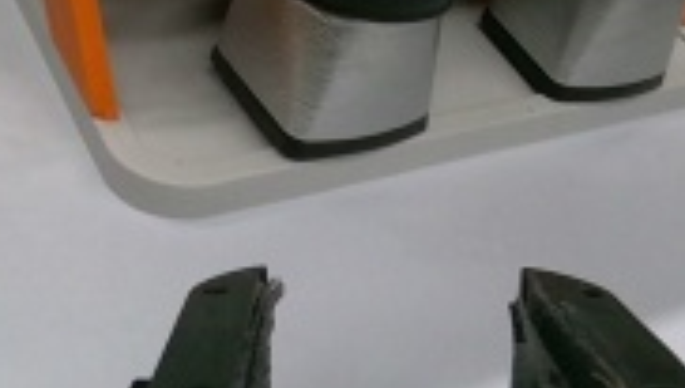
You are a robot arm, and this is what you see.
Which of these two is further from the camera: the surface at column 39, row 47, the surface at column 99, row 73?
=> surface at column 39, row 47
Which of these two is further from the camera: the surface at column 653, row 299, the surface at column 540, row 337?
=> surface at column 653, row 299
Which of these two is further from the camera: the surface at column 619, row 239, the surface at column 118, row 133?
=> surface at column 619, row 239
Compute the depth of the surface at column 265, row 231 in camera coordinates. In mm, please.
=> 223
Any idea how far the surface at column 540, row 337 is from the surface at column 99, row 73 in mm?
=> 158
